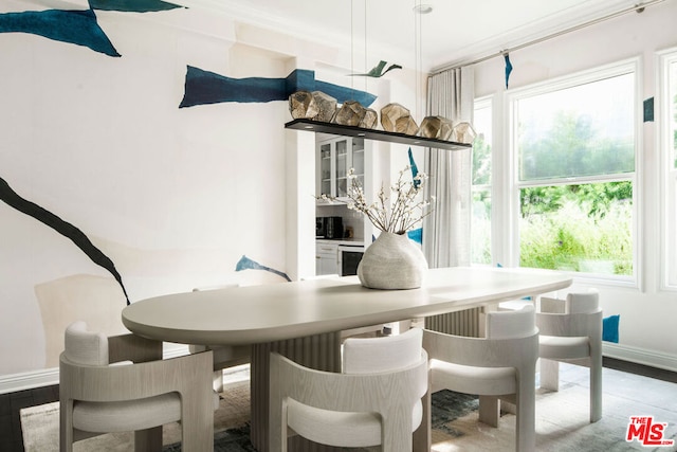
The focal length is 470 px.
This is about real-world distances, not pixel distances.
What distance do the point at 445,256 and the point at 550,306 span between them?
2.00m

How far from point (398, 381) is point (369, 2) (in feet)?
10.4

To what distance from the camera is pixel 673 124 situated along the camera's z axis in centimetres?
341

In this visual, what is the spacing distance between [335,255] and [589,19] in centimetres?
357

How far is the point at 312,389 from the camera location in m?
1.48

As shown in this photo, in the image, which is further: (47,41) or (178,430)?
(47,41)

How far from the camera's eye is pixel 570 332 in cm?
241

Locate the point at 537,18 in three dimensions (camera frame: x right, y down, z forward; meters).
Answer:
(1.68, -1.75, 3.98)

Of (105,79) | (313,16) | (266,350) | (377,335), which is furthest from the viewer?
(313,16)

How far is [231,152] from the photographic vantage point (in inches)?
156

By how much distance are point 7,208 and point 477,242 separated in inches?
157

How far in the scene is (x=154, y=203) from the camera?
356 centimetres

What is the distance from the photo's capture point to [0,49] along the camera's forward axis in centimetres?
299

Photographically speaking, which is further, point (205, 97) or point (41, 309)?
point (205, 97)

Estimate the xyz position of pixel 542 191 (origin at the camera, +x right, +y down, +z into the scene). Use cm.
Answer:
(184, -32, 425)

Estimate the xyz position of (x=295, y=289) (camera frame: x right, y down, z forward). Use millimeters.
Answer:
(-214, 317, 2350)

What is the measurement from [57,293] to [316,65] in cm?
286

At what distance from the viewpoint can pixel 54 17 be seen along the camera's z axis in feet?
10.4

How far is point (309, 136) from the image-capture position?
4.21m

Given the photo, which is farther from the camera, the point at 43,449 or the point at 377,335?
the point at 377,335

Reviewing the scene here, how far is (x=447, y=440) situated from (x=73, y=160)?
9.65 feet

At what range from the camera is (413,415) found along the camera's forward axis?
1.58m

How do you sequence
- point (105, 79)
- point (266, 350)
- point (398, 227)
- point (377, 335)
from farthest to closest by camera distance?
1. point (398, 227)
2. point (105, 79)
3. point (377, 335)
4. point (266, 350)
